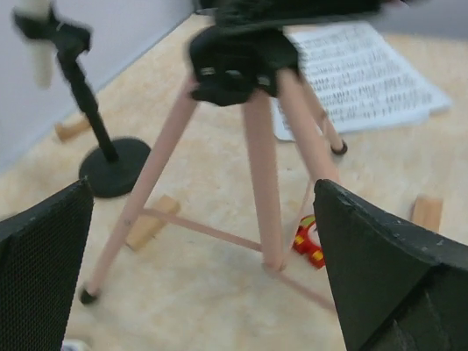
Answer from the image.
Which way should the toy brick car slide to get farther from the centre of the photo, right or left? -> right
If you push the toy brick car sideways from its right side, as seen from the camera, does it move toward the gripper or away from the gripper? -> toward the gripper
